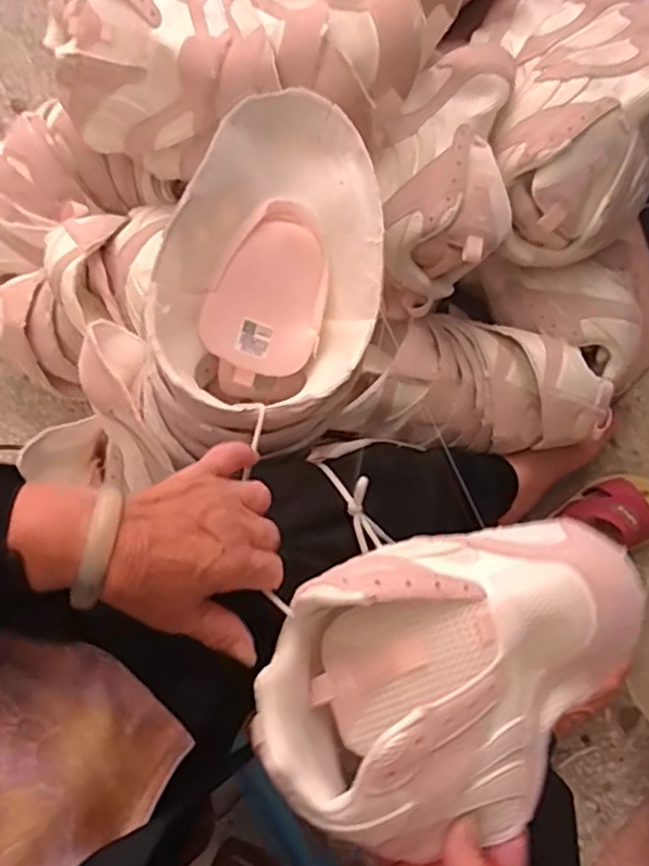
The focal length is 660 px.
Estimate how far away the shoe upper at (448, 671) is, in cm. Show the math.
Edges: (256, 678), (618, 678)
Actual span ~ 20.0 cm
Span in the image = 618 - 256 = 362 px
Depth = focal length * actual span / span in the image = 660 * 20.0 / 362 = 36.5 cm
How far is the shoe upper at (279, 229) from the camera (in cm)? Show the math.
Edges: (299, 88), (299, 405)
Actual span ~ 23.0 cm
Span in the image = 405 - 88 = 317 px
Depth = focal length * actual span / span in the image = 660 * 23.0 / 317 = 47.9 cm
